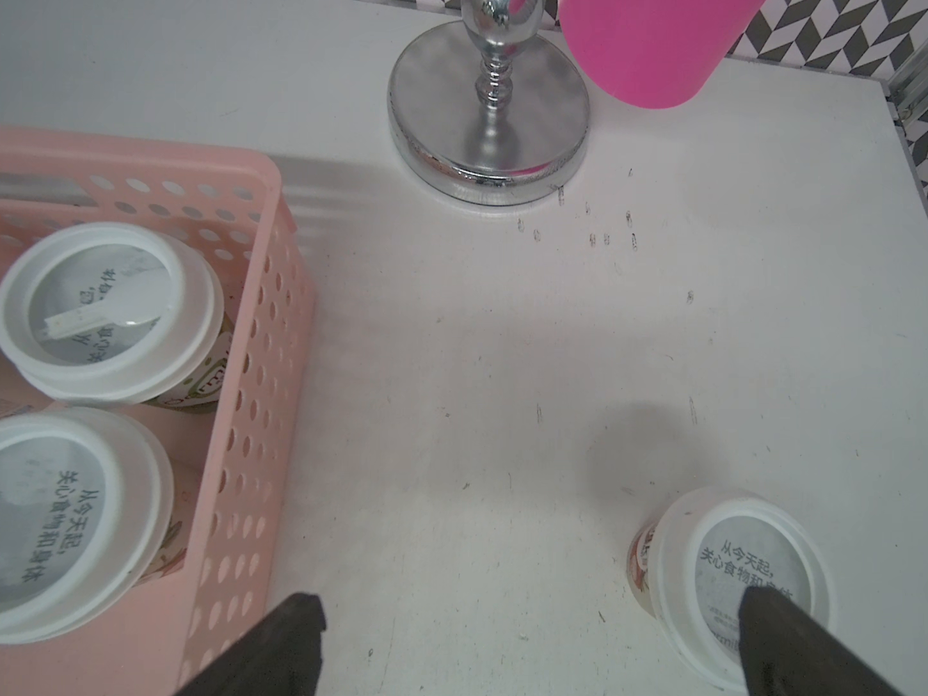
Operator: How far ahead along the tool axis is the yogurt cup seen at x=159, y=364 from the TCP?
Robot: 0.085 meters from the fingertips.
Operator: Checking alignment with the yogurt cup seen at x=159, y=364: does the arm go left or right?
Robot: Left, judging by the image.
